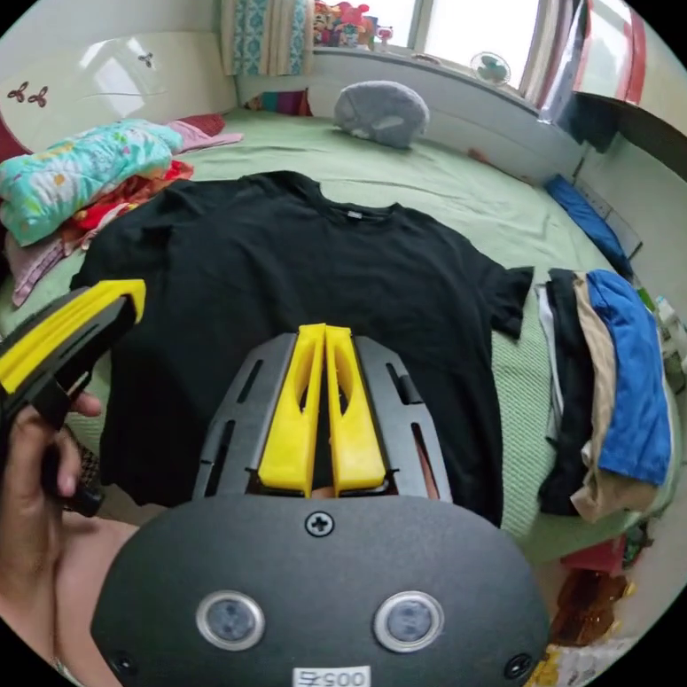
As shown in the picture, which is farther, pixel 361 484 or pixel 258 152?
pixel 258 152

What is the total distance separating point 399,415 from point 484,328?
316 mm

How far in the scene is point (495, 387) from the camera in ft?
0.91

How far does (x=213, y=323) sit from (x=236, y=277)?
73 mm

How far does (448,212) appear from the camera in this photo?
53.9 centimetres

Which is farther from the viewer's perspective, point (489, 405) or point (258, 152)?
point (258, 152)

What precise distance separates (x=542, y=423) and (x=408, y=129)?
3.879 feet

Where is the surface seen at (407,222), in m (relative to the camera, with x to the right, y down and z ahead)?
(0.132, -0.244, 0.457)

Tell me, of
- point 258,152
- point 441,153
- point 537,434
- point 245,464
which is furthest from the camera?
point 441,153

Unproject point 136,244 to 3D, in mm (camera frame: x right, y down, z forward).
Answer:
(-323, -154, 285)

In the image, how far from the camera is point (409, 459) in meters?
0.06

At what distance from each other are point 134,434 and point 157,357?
0.10m

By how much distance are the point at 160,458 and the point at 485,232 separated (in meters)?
0.74

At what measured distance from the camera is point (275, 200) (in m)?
0.40

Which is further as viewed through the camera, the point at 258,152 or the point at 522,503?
the point at 258,152

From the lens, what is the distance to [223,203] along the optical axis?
36.1 centimetres

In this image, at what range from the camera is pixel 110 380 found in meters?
0.24

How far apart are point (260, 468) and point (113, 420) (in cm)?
30.4

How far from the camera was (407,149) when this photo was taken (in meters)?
0.92

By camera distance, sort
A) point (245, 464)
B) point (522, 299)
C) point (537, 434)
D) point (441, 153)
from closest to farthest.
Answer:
point (245, 464)
point (537, 434)
point (522, 299)
point (441, 153)

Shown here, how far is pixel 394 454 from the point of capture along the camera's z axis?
0.07 meters

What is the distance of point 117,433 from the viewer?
211 mm

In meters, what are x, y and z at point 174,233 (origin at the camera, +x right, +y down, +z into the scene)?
(-0.242, -0.157, 0.283)
